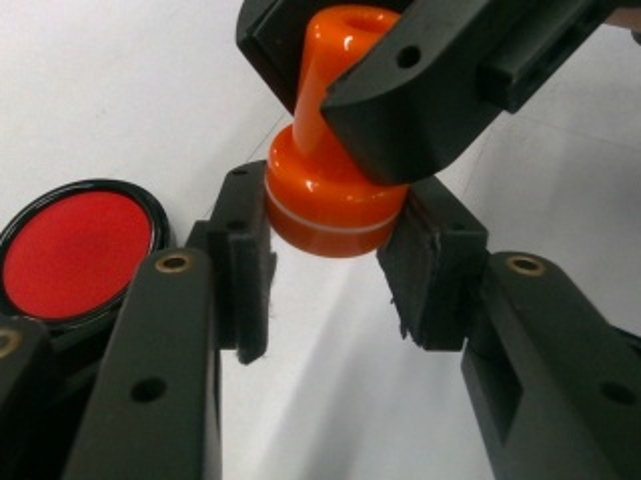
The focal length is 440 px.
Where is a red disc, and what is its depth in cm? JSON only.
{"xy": [79, 247], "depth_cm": 16.3}
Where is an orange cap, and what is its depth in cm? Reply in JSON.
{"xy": [333, 213], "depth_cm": 8.1}
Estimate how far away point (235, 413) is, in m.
0.139
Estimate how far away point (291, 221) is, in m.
0.079
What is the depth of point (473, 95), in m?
0.063
